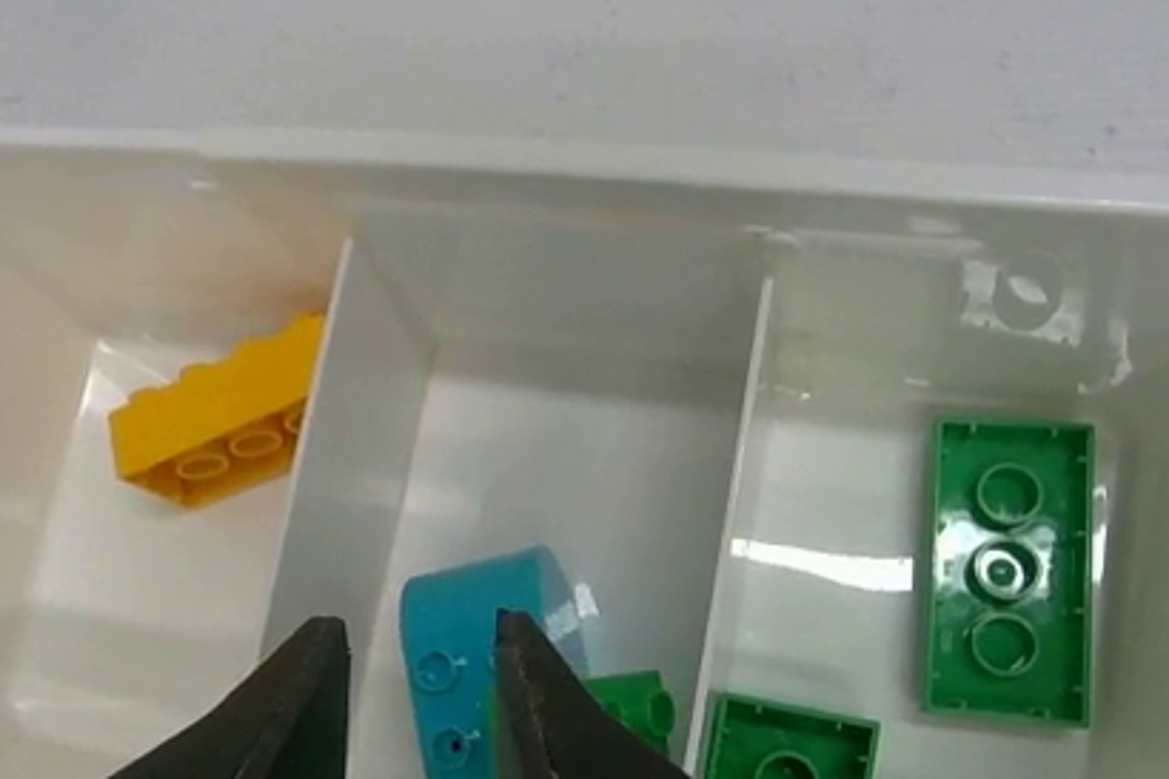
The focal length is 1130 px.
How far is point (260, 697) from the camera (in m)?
0.112
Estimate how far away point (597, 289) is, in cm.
23.6
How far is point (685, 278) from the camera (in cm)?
22.3
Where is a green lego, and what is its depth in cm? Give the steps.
Position in the image: (1013, 483)
Edges: (1006, 716), (1015, 425)
Size in the image = sqrt((1015 - 1006)^2 + (716 - 425)^2) = 291 px
Physical size ≈ 6.1 cm
Depth = focal length * physical size / size in the image = 1130 * 6.1 / 291 = 23.7 cm
